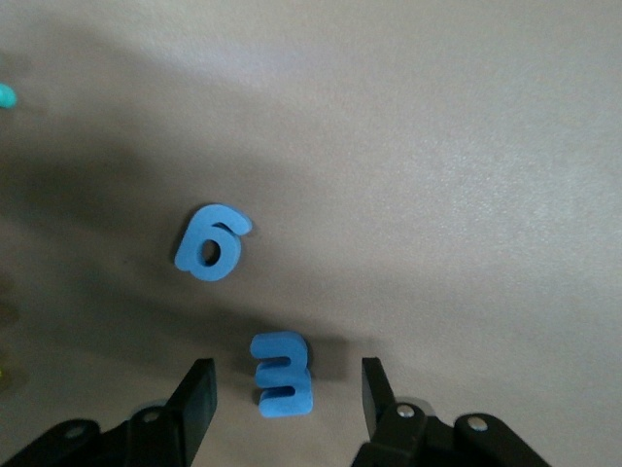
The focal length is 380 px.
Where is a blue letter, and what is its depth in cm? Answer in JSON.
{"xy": [281, 376], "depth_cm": 16.4}
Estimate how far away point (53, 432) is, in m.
0.102
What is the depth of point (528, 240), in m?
0.159
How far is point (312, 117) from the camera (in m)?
0.154
